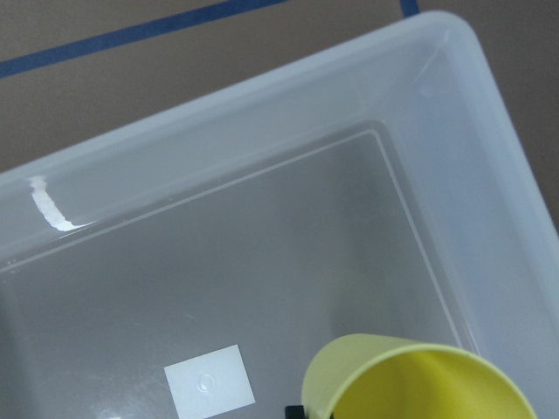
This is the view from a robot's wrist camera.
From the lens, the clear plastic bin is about 23.8 centimetres away.
